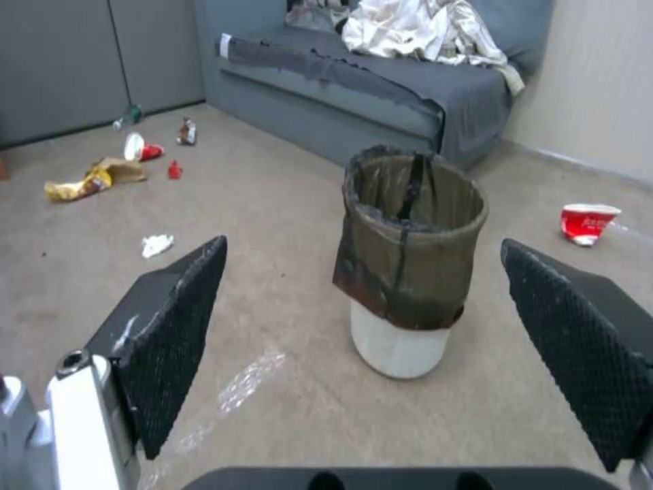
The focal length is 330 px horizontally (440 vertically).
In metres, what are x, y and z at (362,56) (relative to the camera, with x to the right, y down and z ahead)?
(0.137, -0.536, 1.215)

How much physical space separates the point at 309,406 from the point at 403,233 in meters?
0.271

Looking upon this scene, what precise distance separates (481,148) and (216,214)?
0.950 metres

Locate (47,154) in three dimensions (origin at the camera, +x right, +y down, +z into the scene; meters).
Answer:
(-1.101, -0.293, 1.313)

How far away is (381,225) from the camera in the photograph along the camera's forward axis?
1.568 feet

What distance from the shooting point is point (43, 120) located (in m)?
1.412

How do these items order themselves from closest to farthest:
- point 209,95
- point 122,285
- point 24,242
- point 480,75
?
point 122,285 → point 24,242 → point 480,75 → point 209,95

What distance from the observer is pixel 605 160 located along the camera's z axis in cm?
133.6

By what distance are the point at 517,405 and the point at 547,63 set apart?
4.158 feet

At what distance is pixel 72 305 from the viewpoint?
71.7cm

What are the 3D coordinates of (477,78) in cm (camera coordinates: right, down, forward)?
(51.5, -43.8, 111.3)

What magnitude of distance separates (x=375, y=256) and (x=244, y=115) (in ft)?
4.343

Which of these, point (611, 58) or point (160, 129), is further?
point (160, 129)

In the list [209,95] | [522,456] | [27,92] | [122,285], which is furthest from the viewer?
[209,95]

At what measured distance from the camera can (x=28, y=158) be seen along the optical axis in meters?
1.284

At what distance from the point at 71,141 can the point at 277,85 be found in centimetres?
90.5

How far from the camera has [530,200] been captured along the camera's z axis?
113.7cm

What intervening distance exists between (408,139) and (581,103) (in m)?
0.848

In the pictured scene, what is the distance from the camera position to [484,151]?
50.82 inches

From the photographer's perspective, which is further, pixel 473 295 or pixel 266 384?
pixel 473 295

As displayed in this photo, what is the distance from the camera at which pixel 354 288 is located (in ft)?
1.837

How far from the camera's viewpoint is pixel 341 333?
2.239 ft
